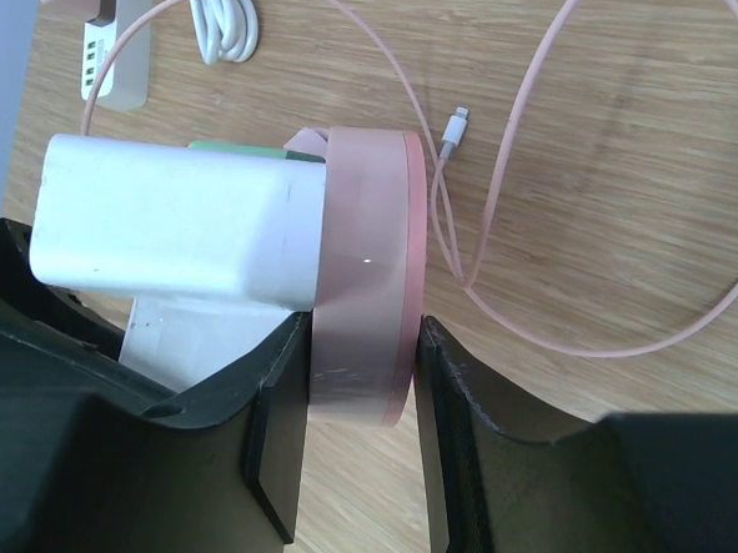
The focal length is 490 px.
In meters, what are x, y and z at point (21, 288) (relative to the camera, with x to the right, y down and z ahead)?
(-0.130, 0.005, 0.183)

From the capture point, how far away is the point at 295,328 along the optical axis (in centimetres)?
13.0

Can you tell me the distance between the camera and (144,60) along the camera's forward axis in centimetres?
40.5

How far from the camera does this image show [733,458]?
0.106 feet

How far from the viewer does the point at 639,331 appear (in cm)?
21.0

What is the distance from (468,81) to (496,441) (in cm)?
22.8

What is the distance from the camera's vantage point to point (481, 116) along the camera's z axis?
0.250 meters

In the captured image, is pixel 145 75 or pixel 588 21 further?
pixel 145 75

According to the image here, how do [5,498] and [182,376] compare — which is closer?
[5,498]

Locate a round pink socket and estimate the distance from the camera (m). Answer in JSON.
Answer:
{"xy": [366, 297], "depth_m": 0.125}

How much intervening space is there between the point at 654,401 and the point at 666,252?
0.209ft

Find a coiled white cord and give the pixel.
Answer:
(224,24)

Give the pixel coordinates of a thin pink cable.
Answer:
(674, 338)

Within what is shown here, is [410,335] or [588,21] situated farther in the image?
[588,21]

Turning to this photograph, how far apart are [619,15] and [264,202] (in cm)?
19.4

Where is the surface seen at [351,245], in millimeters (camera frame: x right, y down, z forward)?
(-4, -8, 123)

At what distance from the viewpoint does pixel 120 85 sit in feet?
1.285

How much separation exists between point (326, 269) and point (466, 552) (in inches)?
2.70

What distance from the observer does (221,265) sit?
0.394 feet

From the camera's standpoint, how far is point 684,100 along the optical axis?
7.91 inches
